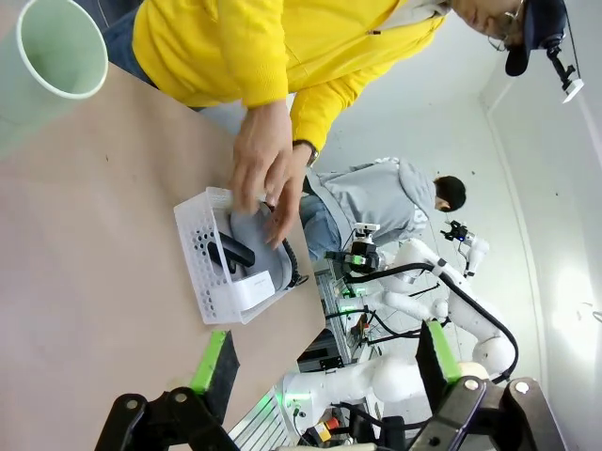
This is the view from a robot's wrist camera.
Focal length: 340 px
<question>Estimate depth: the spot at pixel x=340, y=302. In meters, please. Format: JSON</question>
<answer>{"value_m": 2.072}</answer>
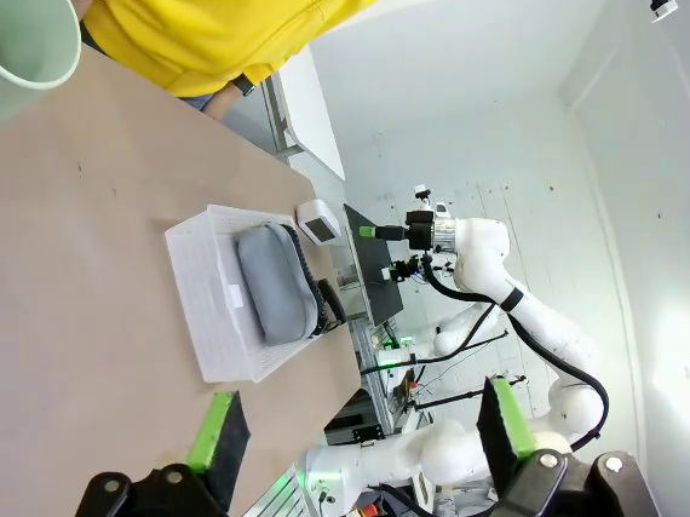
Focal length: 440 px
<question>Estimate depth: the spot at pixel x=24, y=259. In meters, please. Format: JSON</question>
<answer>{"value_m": 0.297}</answer>
